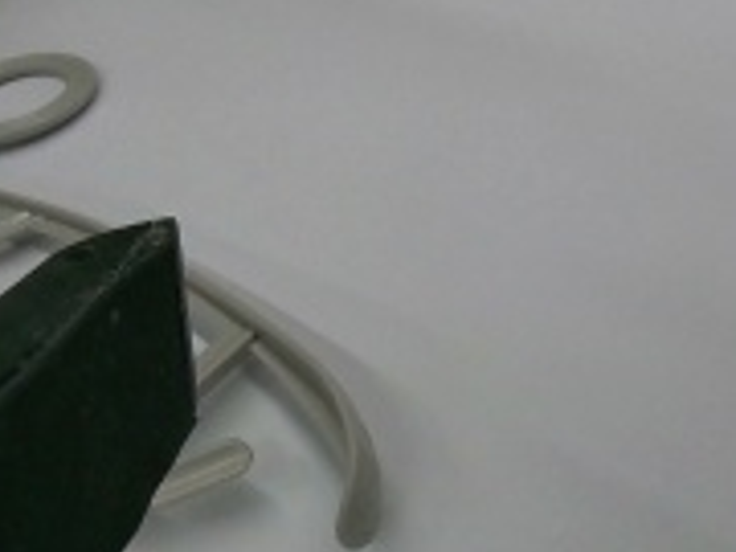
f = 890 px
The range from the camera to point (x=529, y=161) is two hundred ninety-nine millimetres.
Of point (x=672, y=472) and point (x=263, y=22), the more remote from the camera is point (x=263, y=22).
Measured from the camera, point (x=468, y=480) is two hundred twenty-two millimetres away.
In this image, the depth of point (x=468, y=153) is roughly three hundred seven millimetres.
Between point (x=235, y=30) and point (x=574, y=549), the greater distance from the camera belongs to point (x=235, y=30).
